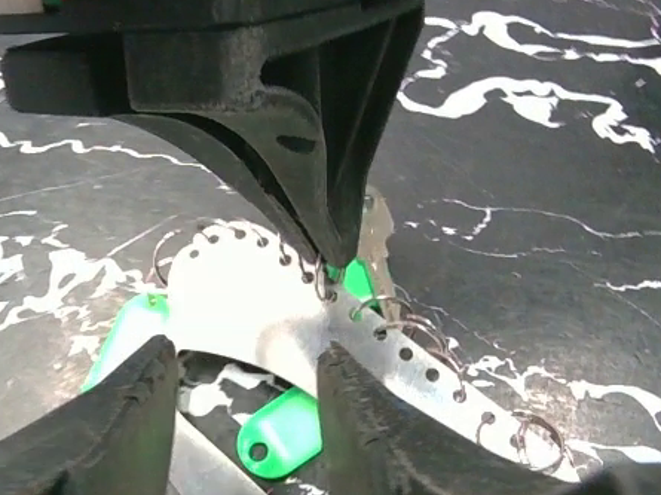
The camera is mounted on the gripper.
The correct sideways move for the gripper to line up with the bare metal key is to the right.
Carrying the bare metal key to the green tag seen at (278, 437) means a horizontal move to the left in the frame.
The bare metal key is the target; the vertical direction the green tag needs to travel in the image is up.
